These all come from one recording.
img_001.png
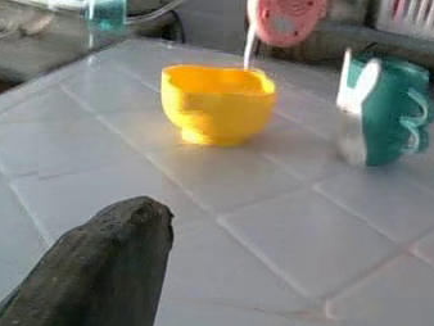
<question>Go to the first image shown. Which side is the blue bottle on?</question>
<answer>left</answer>
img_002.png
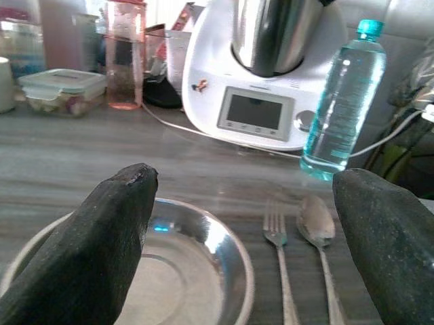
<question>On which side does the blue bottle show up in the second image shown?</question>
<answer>right</answer>
